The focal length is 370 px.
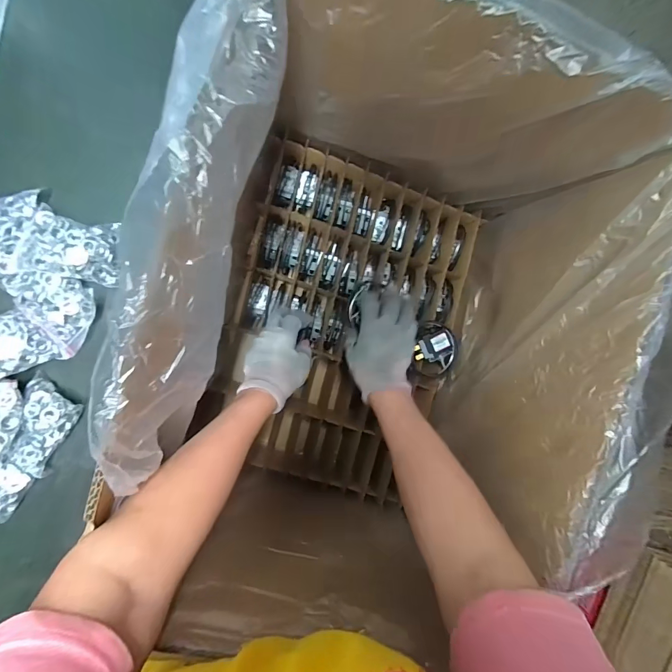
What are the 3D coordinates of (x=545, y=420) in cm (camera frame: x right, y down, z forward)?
(20.4, 8.2, 35.7)

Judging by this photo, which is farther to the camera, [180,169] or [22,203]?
[22,203]

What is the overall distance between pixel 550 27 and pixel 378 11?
0.12 metres

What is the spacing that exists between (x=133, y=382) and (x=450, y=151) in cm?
39.1

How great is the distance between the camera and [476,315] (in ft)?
1.77

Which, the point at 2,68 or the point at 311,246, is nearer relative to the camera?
the point at 2,68

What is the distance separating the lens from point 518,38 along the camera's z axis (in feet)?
0.87

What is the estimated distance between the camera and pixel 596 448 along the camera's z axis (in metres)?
0.30

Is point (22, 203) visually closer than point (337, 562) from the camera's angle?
Yes

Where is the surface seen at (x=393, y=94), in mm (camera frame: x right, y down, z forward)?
(53, -226, 344)

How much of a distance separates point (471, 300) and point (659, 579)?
676 millimetres

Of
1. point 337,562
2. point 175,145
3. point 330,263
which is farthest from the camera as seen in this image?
point 330,263

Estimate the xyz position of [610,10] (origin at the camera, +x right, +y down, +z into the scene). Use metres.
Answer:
(0.960, -1.136, 1.284)

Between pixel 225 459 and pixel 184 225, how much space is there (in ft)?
0.71

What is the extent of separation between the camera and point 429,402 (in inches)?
22.23

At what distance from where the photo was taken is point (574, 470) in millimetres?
313

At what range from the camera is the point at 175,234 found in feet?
0.69

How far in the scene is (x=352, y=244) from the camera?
554 millimetres

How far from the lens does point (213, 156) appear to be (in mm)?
211

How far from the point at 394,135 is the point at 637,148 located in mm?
227

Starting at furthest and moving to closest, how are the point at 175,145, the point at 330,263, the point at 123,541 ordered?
the point at 330,263, the point at 123,541, the point at 175,145

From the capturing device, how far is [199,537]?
29.0 cm

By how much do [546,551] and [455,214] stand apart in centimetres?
44.4
